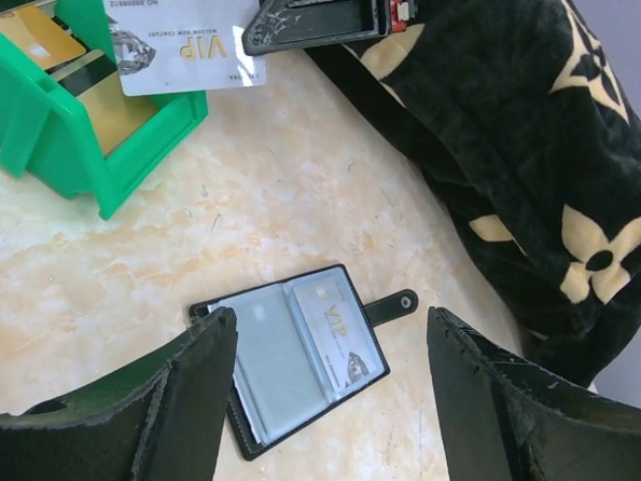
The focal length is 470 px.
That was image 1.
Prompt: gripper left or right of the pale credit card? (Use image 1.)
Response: right

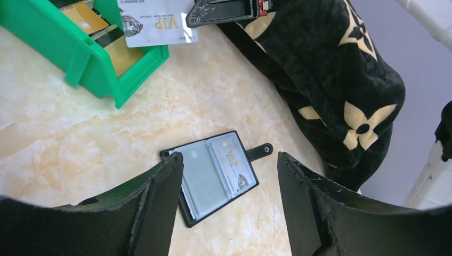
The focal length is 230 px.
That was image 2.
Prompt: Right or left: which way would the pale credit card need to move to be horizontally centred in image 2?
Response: right

